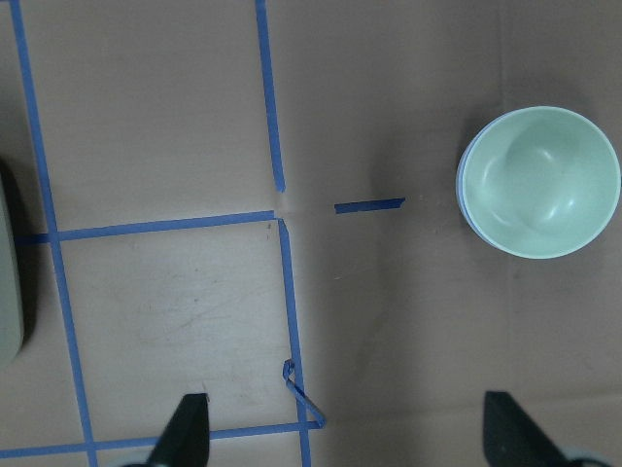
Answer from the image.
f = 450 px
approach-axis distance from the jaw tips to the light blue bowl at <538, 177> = 309 millimetres.
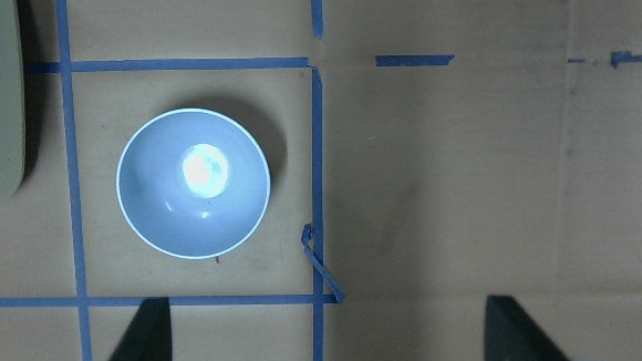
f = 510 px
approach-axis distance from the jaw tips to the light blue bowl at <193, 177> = 338 millimetres.
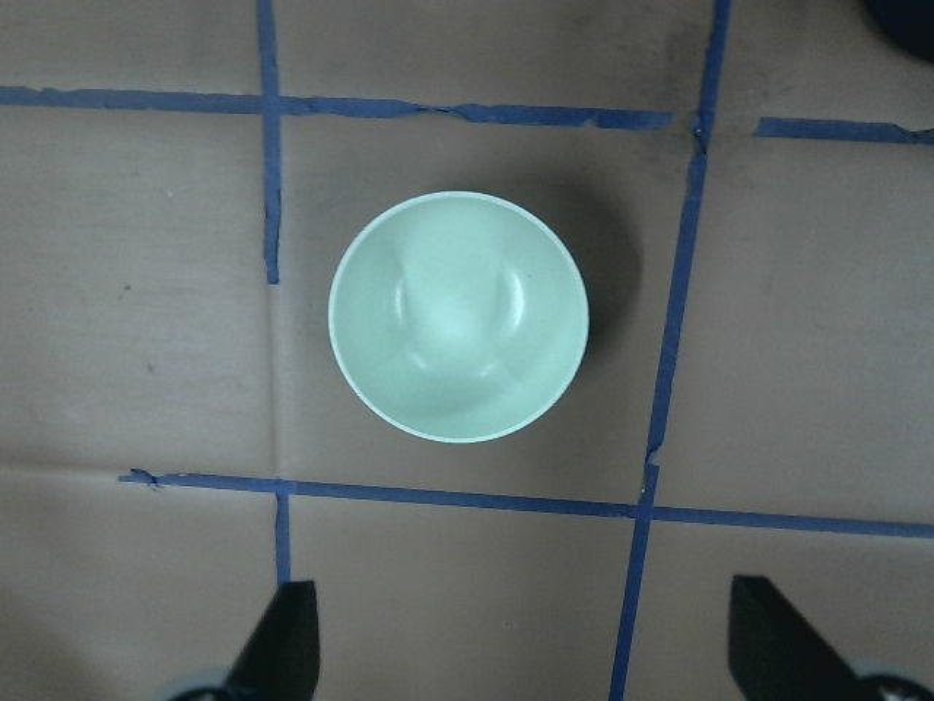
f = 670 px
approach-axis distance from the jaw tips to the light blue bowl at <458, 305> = 245 millimetres.
